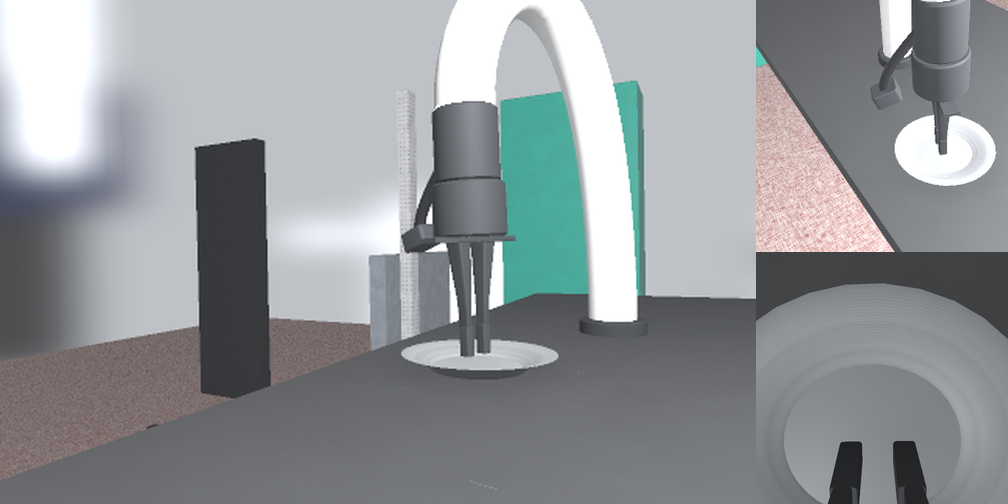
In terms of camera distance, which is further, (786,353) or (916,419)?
(916,419)

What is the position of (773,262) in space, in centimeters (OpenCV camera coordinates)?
(-4.6, -4.9, 11.4)

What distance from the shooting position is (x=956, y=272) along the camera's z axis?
11.8cm

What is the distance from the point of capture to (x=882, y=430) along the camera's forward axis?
0.453 ft

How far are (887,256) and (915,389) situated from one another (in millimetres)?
61

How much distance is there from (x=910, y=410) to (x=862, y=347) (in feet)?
0.133

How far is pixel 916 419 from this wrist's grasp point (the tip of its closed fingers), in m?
0.025

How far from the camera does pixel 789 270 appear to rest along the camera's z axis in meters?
0.115

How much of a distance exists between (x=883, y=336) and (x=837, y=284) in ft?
0.100

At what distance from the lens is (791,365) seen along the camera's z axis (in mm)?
119

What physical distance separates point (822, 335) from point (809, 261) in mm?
32

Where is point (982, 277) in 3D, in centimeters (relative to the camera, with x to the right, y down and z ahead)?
(4.4, -4.3, 11.9)

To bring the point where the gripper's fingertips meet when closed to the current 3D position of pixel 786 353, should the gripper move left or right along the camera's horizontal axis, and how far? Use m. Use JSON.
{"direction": "left", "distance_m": 0.038}

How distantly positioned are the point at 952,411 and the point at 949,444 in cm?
1.9

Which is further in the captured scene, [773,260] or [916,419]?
[916,419]

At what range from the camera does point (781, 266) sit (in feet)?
0.377

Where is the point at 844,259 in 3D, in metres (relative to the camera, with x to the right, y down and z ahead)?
(-0.016, -0.050, 0.115)

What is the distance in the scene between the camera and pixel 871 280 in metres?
0.118

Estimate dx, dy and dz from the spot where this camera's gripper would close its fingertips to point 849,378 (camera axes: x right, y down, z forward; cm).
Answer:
(-1.3, -3.5, -0.2)

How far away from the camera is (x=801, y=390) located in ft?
0.423

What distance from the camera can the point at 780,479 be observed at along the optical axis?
143mm

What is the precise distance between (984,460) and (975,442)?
0.011 m

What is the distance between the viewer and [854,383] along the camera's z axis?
0.424ft
